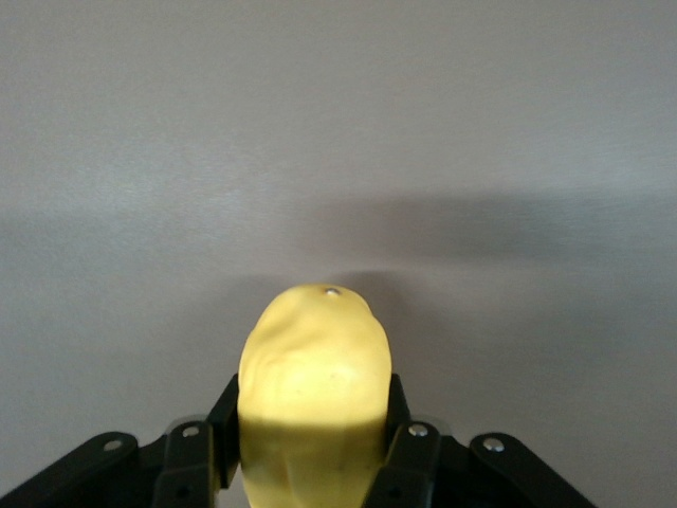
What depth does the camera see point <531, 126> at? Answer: 6.6 inches
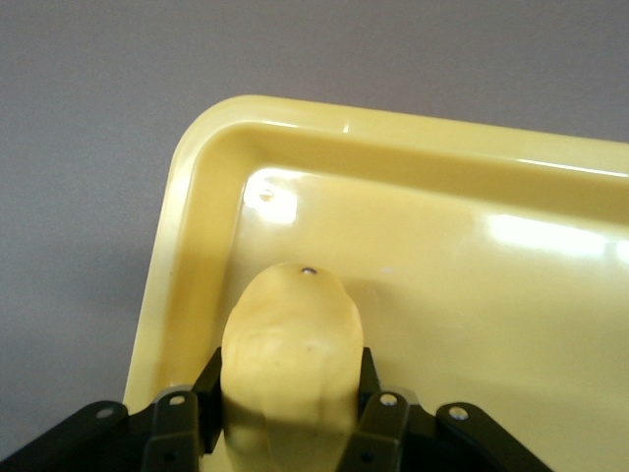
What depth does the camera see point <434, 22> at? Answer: 7.0 inches
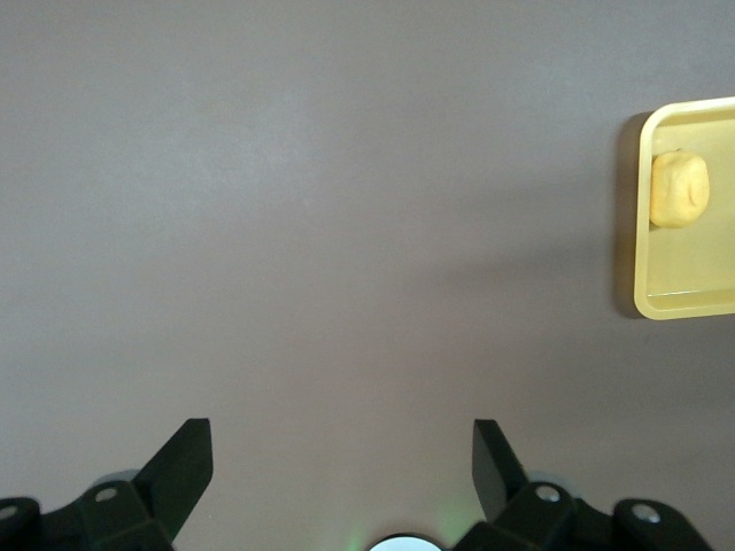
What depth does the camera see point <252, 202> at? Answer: 22.0 inches
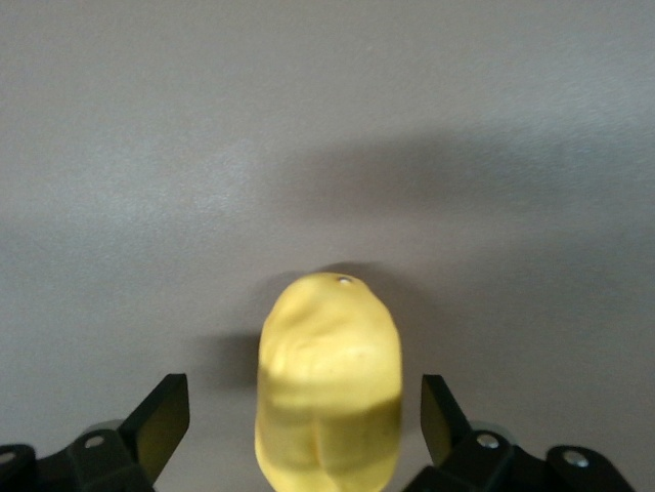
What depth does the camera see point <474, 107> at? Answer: 5.6 inches
